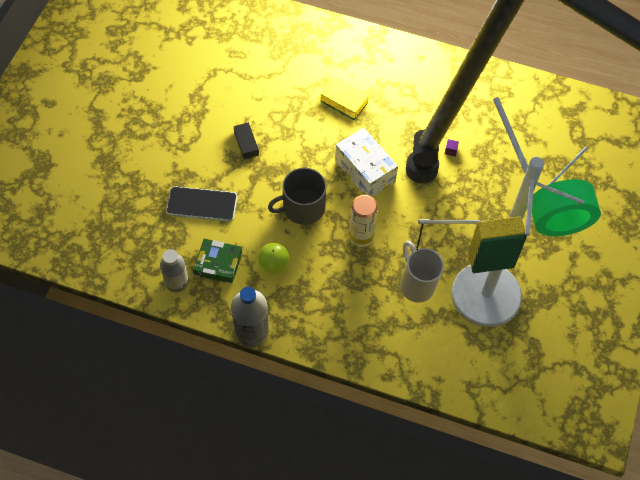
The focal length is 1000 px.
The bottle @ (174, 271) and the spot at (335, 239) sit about 36 centimeters from each other.
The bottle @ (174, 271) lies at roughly 198 centimeters from the camera.
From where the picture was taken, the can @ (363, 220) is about 200 centimeters away.
